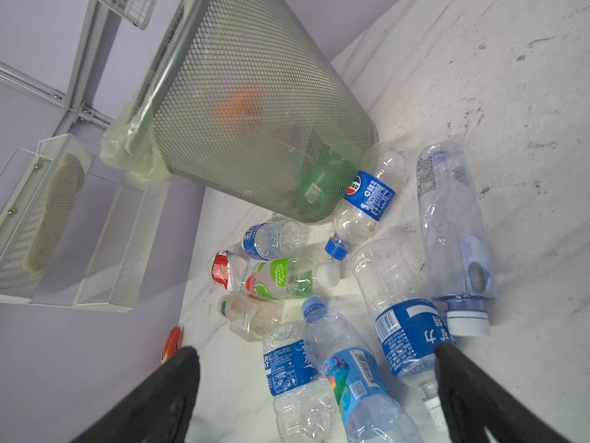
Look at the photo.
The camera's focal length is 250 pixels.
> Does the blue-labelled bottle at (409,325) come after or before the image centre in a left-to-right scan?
after
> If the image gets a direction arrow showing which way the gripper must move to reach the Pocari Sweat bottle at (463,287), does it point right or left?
right
